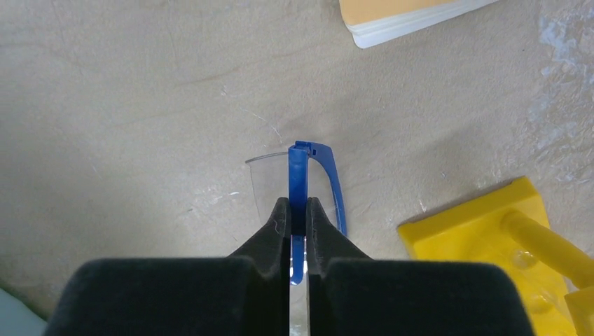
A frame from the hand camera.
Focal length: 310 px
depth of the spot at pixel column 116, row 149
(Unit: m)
0.185 m.

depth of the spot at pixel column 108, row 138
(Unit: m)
0.183 m.

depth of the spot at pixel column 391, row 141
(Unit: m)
0.174 m.

